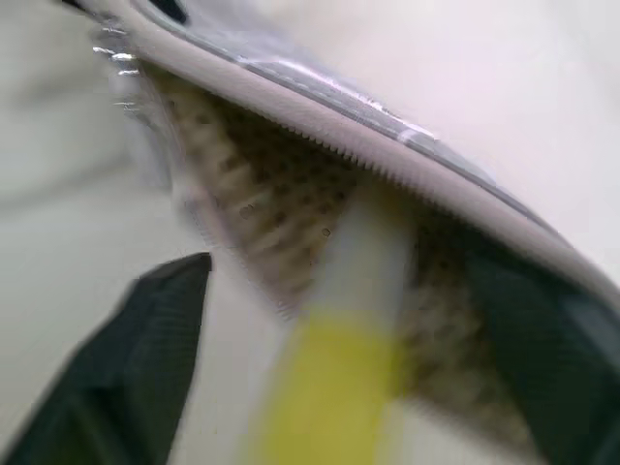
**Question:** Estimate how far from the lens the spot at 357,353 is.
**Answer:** Somewhere near 9 cm.

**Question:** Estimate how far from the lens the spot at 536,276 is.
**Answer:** Somewhere near 7 cm.

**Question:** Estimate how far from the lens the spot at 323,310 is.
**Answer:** Somewhere near 9 cm.

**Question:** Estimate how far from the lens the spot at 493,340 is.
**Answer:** Somewhere near 8 cm.

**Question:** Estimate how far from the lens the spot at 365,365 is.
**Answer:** Somewhere near 8 cm.

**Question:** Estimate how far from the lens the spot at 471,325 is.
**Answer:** Somewhere near 9 cm.

